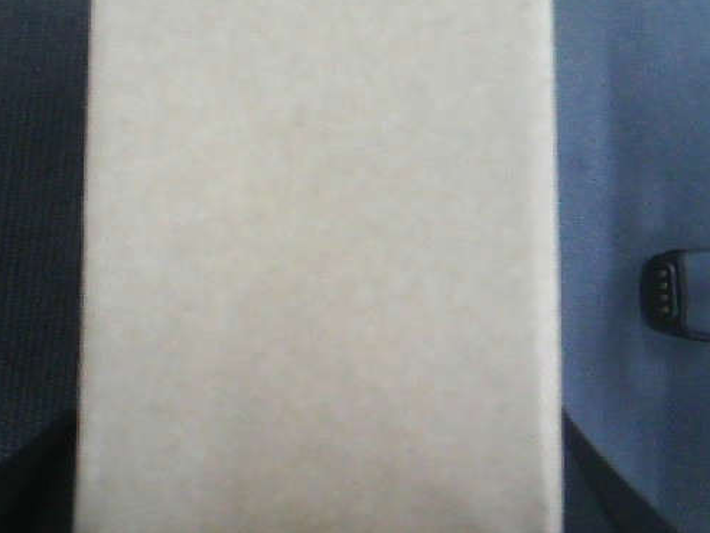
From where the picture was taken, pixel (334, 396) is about 8.0 centimetres away.
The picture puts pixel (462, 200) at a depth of 8.1 centimetres.
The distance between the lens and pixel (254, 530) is 7.6 centimetres.
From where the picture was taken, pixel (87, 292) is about 8.0 centimetres away.
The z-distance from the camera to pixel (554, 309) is 8.2 centimetres.
